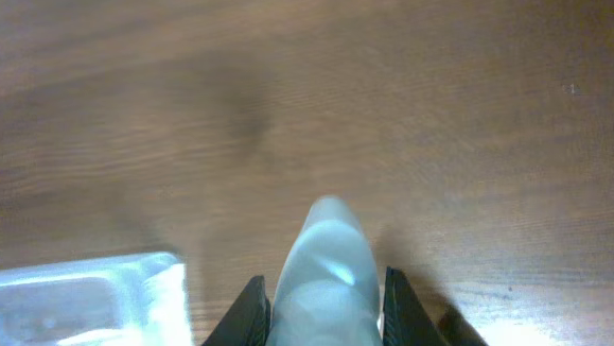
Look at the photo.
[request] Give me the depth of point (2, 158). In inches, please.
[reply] 14.0 in
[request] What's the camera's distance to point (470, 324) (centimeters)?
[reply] 30.3 cm
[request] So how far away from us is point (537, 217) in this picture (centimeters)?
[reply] 29.8 cm
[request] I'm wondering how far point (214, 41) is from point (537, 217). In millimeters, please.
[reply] 335 mm
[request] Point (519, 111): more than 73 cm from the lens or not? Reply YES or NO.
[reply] NO
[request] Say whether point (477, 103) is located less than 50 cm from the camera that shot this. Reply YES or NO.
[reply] YES
